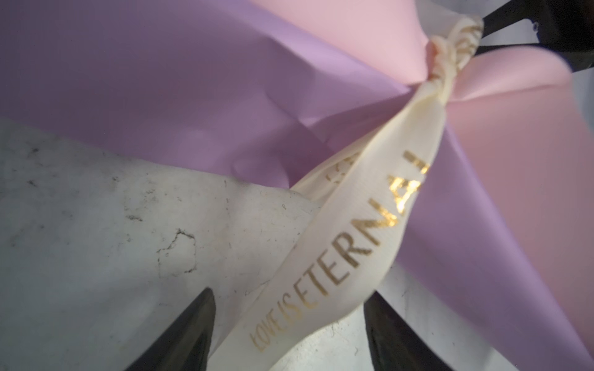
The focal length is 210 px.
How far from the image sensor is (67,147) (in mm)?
112

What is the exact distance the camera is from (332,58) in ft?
0.163

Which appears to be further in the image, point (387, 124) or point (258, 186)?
point (258, 186)

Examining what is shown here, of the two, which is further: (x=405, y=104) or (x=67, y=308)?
(x=67, y=308)

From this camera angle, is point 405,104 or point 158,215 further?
point 158,215

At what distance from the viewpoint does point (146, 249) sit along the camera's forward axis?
0.372 ft

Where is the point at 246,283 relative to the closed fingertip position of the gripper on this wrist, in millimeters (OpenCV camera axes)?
(-25, 3, 27)

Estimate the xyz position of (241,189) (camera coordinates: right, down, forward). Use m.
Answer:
(-0.031, 0.003, 0.128)

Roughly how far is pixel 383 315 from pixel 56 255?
0.155 m

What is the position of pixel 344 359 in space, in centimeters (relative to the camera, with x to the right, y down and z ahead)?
(3.3, 10.1, 12.8)

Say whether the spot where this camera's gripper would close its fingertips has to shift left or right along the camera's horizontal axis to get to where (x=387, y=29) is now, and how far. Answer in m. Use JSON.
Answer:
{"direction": "right", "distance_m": 0.025}

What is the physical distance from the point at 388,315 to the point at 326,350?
0.073m

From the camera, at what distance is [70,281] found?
4.11 inches

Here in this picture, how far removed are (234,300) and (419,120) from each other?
0.396 feet

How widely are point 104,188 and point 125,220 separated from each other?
2.0 cm

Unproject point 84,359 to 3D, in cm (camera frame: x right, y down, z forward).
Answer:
(-10.1, 8.0, 10.2)

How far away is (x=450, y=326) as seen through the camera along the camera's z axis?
146 mm

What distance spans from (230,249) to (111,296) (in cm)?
6.2

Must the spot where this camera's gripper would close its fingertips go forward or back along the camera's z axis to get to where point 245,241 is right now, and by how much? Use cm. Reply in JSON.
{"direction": "forward", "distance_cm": 3.0}

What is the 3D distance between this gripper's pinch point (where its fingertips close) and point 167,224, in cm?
7.8

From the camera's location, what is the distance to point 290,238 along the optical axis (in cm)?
13.0

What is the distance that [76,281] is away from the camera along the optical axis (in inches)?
4.13

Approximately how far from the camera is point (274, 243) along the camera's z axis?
0.419 ft

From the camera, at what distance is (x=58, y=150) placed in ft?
0.365

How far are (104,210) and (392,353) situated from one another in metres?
0.147
